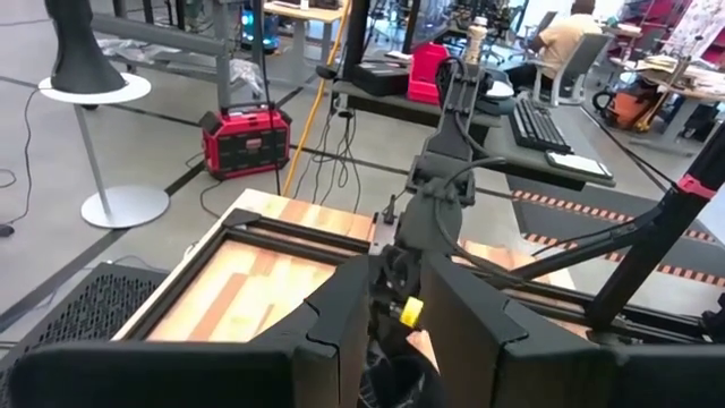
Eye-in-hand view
Q1. Would you say pixel <660, 322> or pixel <240, 145> is farther from the camera?
A1. Pixel <240, 145>, it's more distant.

Q2. Find the distance between pixel <598, 328> and the camera. Report lengths in feet. No need to be exact.
A2. Maybe 2 ft.

Q3. ok so pixel <389, 91> and pixel <250, 73>, which one is further away from the camera in this shot
A3. That's pixel <250, 73>.

Q4. How long would a straight line from pixel <258, 159> to pixel <389, 91> be (feet)? No need to be exact.
A4. roughly 5 ft

Q5. Tell me how far into the scene pixel <173, 243> sits, measured from the camera. Report lengths in feet. No need to be exact.
A5. Somewhere near 6 ft.

